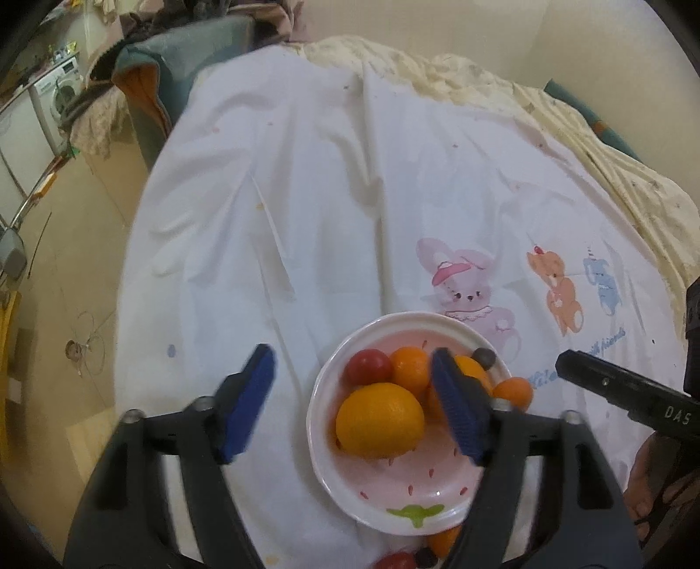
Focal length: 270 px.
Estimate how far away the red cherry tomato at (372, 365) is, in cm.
20.2
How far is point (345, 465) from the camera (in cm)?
17.0
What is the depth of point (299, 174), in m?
0.303
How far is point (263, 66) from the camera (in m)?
0.347
